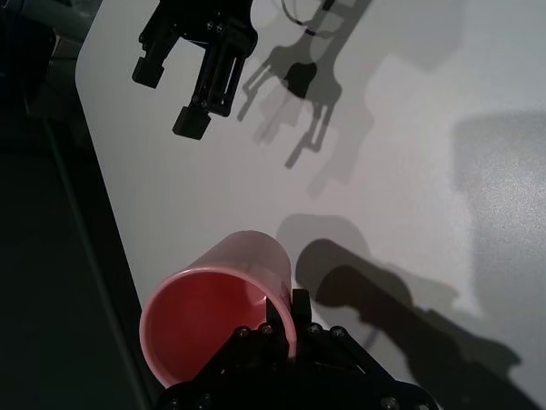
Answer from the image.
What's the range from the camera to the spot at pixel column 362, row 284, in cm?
approximately 26.5 centimeters
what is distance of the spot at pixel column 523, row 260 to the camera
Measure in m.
approximately 0.202 meters
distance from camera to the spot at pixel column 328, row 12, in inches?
approximately 11.7 inches
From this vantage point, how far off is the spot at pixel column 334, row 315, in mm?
approximately 278 millimeters
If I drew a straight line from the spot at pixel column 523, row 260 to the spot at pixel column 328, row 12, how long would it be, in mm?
approximately 236 millimeters
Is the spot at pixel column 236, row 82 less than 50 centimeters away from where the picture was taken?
yep
